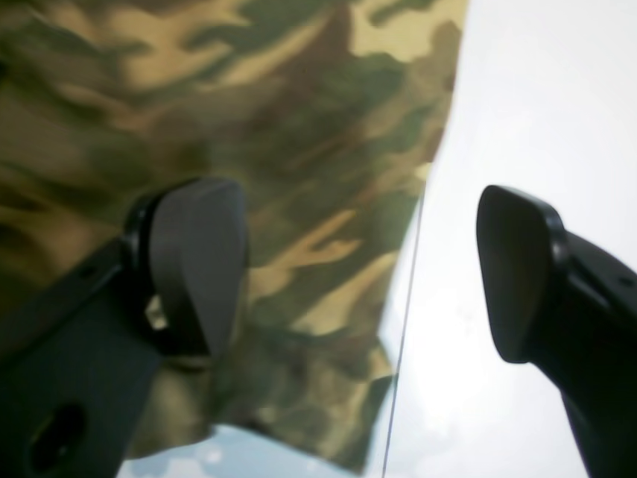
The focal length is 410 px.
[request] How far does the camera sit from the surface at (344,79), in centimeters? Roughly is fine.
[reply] Roughly 21 cm
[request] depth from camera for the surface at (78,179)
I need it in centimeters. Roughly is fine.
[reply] Roughly 21 cm
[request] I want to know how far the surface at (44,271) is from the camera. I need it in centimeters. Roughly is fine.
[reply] Roughly 21 cm
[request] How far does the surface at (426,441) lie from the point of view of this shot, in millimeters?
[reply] Roughly 223 mm
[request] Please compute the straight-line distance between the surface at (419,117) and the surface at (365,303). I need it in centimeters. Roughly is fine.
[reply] Roughly 10 cm
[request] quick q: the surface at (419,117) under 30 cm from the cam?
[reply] Yes
